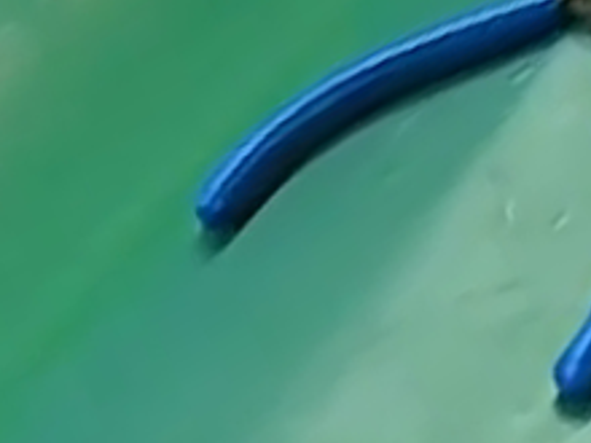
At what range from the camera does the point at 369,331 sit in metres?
0.389

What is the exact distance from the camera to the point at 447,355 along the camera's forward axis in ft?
1.258

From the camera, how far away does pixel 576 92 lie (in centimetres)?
43.0

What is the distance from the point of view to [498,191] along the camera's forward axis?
16.26 inches

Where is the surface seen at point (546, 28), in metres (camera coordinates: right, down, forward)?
(0.063, -0.049, 0.439)

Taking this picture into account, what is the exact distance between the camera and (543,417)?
0.370 metres

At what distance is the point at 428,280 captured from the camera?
39.8cm

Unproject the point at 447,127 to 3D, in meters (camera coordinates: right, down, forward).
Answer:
(0.037, -0.023, 0.426)

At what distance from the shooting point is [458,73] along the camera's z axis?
0.437 m

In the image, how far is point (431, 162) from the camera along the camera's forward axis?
0.420m

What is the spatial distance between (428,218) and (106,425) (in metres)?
0.089

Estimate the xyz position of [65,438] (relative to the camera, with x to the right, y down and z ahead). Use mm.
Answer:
(-50, 47, 382)

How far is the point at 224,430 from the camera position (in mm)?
375
